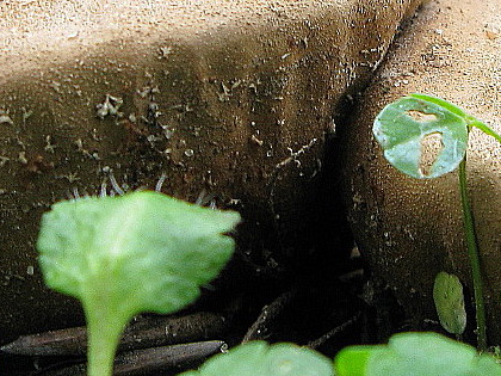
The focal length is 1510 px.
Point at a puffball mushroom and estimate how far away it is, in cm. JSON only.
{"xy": [48, 80], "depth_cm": 17.0}
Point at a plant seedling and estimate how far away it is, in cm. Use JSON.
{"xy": [129, 270], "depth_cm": 15.2}
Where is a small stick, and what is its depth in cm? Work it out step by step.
Position in the image: (130, 334)
Endpoints: (1, 350), (224, 322)
Size in the image = sqrt((224 - 1)**2 + (350 - 322)**2) = 225 px
Actual size ~ 2.9 cm
Depth = focal length * actual size / size in the image = 1510 * 2.9 / 225 = 19.5 cm
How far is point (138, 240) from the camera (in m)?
0.152
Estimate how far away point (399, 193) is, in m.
0.184
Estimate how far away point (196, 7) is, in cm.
17.6
